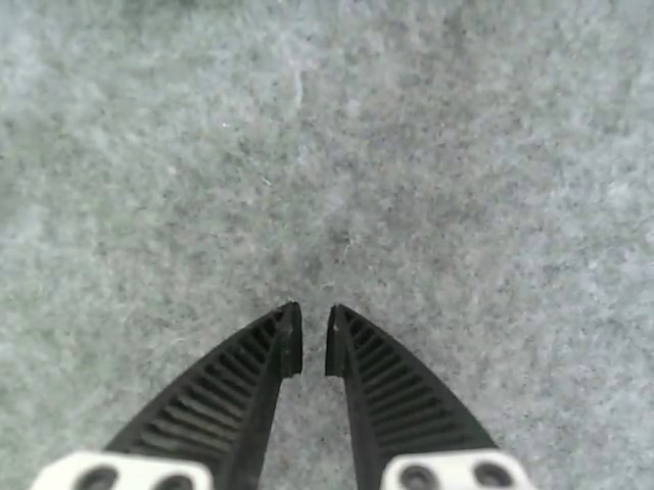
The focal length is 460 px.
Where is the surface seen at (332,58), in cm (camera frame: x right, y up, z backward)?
(-0.1, 5.2, -12.8)

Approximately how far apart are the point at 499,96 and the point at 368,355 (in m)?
0.086

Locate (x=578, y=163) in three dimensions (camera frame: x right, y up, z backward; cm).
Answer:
(7.4, 2.5, -14.2)

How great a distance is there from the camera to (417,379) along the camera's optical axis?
99 mm

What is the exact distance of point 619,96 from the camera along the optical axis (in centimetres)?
14.3

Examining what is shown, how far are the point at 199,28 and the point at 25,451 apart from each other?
119mm

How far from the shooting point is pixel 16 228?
11.6cm

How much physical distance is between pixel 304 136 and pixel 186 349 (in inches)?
2.61

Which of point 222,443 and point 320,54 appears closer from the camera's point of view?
point 222,443

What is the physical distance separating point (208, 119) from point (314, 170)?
0.102 feet

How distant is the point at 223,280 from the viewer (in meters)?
0.125

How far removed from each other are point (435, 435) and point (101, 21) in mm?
126

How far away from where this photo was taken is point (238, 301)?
0.414 ft

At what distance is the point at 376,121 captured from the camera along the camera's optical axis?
13.1cm

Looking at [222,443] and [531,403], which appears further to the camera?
[531,403]

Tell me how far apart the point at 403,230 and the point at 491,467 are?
71mm

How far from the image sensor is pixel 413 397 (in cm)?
9.4

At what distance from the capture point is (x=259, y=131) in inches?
4.94

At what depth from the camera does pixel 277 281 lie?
5.03 inches

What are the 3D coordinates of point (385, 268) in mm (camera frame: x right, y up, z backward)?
(14, -7, -133)

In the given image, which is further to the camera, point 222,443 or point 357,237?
point 357,237
